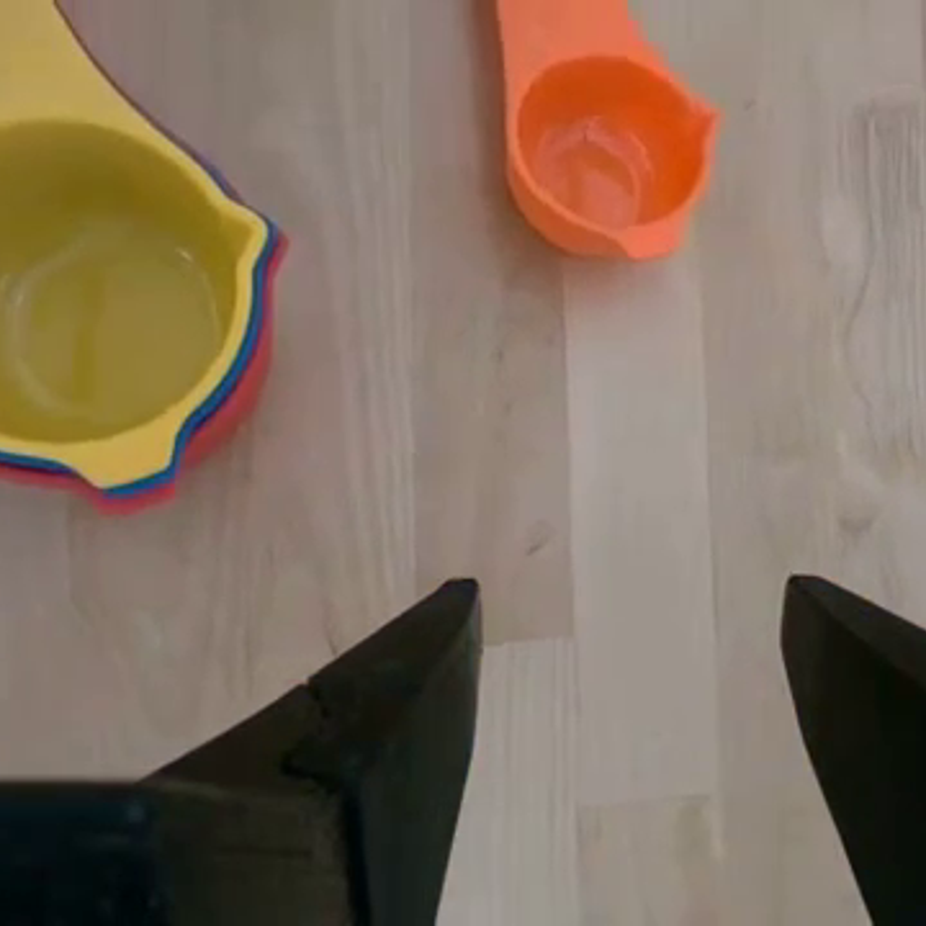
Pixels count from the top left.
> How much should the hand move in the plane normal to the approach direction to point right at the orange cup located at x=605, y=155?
0.7 cm to the right / 5.5 cm up.
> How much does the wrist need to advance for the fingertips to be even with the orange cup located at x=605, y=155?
18.8 cm.
